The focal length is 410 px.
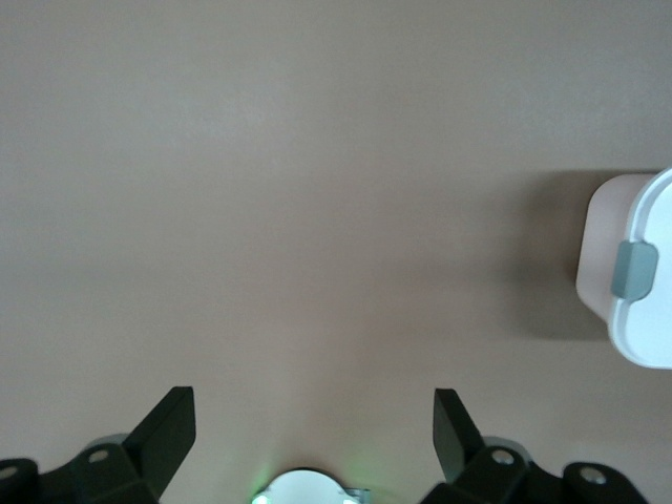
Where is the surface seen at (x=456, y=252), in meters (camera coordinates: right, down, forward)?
(0.173, -0.006, 0.604)

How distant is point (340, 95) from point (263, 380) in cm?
45.9

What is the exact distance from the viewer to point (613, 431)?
66.6 centimetres

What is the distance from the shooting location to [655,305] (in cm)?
44.9

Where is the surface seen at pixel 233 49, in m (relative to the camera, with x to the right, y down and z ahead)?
(-0.143, -0.280, 0.548)

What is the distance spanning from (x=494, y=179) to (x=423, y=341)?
10.52 inches

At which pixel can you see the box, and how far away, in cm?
(635, 272), 43.6 cm

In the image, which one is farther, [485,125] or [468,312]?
[468,312]

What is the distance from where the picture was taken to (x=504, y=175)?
1.882 feet

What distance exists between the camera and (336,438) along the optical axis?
0.69 metres

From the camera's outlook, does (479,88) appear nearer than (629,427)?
Yes

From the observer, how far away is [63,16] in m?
0.55

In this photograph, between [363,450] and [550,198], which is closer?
[550,198]

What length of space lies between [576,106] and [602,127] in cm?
4.6

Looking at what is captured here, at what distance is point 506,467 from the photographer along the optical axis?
100 mm

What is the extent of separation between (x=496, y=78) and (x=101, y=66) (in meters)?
0.54

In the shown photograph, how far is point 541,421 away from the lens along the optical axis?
0.67 meters

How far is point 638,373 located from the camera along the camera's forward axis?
639mm
